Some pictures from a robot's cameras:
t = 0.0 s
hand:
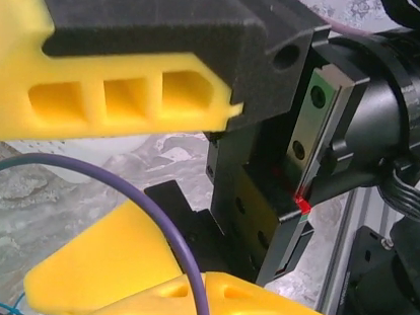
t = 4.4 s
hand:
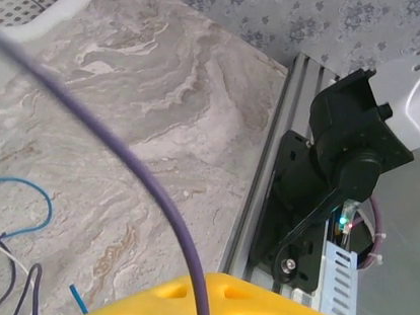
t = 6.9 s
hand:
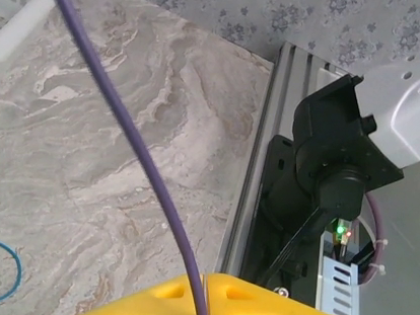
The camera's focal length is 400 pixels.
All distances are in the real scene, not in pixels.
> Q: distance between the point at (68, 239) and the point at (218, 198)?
145 mm
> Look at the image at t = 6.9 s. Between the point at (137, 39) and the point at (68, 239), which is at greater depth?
The point at (137, 39)
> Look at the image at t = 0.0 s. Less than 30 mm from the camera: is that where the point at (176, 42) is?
No
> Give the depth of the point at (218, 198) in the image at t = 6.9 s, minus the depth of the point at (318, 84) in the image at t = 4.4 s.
-232 mm
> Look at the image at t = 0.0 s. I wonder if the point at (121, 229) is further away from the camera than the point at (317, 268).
No
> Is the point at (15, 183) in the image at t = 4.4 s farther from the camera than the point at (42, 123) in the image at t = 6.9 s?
No
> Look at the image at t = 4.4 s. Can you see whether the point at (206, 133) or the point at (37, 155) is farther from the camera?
The point at (206, 133)
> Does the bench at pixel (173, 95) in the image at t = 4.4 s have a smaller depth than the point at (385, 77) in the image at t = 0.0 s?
No
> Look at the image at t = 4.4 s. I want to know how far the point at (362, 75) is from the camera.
336 mm
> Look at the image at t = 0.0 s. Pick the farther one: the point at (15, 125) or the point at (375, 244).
The point at (375, 244)
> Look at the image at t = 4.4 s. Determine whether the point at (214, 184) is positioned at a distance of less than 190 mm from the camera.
No
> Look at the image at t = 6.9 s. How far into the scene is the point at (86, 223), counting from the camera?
324 mm
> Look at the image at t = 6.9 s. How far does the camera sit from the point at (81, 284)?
294 mm
